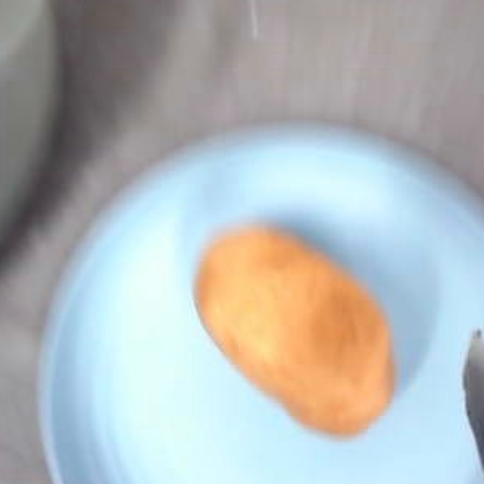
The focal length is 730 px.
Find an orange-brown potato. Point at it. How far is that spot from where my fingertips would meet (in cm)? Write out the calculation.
Where the fingertips would meet: pixel (225, 373), depth ~ 13.4 cm
Orange-brown potato: pixel (289, 317), depth ~ 25.4 cm
Ahead = object depth - fingertip depth = 25.4 - 13.4 = 12.0 cm
Right of the fingertips ~ 2.2 cm
Down from the fingertips ~ 0.3 cm
Total distance = sqrt(ahead**2 + right**2 + down**2) = sqrt(12.0**2 + 2.2**2 + 0.3**2) = 12.2 cm
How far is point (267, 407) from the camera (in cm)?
30.1
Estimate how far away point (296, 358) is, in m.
0.252
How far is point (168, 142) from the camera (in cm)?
34.2
